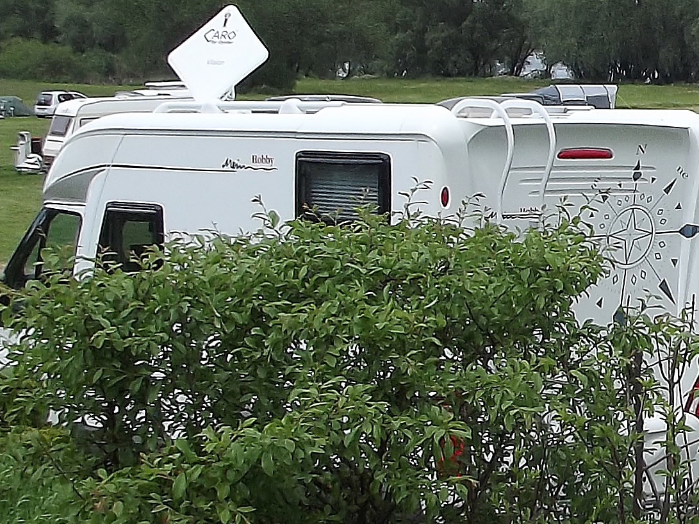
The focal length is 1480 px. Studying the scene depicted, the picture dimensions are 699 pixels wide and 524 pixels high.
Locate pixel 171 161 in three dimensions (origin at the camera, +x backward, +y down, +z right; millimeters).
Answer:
(-9664, -641, -1104)

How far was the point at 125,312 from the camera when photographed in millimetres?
3780

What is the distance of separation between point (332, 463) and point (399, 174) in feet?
16.3

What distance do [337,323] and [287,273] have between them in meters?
0.30

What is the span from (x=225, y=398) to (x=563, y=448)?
88cm

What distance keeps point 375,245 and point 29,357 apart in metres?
0.94

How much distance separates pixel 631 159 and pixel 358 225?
468cm

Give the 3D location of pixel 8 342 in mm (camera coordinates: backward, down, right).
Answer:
(-4167, 215, -899)

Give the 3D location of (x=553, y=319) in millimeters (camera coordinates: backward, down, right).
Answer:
(-3968, 155, 550)

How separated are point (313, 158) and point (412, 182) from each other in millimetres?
856

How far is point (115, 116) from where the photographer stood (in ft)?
33.8

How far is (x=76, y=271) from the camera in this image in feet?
13.6

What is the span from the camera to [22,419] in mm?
4038

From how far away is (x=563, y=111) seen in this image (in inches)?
356

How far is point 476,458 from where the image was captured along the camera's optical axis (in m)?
3.84

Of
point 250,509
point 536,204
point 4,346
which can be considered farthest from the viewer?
point 536,204

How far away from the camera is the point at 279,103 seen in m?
10.3

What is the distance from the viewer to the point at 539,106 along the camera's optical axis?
8805mm

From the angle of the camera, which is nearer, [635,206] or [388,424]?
[388,424]

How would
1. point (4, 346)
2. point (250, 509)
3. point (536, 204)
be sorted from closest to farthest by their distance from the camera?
point (250, 509), point (4, 346), point (536, 204)

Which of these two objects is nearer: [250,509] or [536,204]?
[250,509]

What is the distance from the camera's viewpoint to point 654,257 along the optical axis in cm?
863

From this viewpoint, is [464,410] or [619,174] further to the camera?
[619,174]
